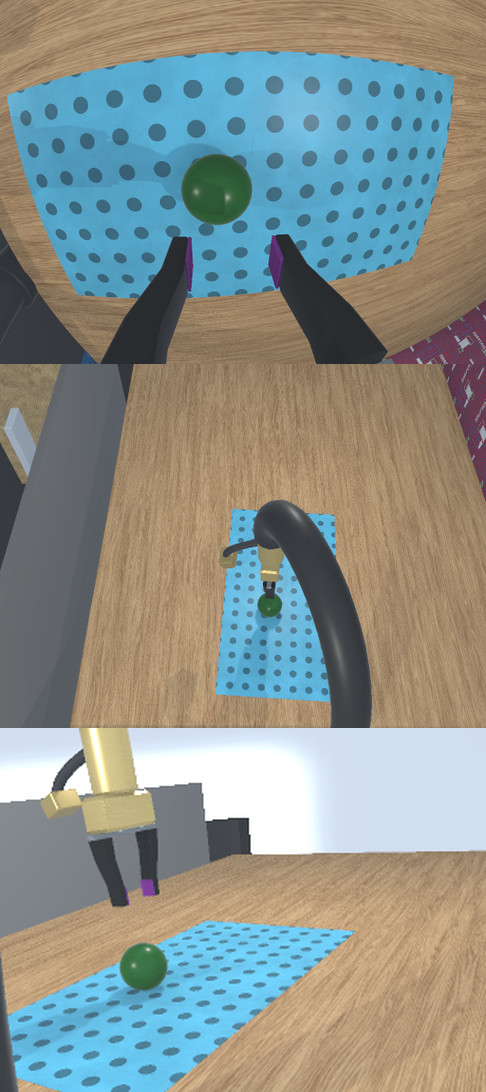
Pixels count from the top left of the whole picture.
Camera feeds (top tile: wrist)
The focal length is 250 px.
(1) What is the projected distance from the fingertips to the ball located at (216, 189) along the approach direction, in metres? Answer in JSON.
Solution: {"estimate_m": 0.05}
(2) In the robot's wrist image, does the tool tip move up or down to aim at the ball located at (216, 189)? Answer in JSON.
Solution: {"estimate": "up"}
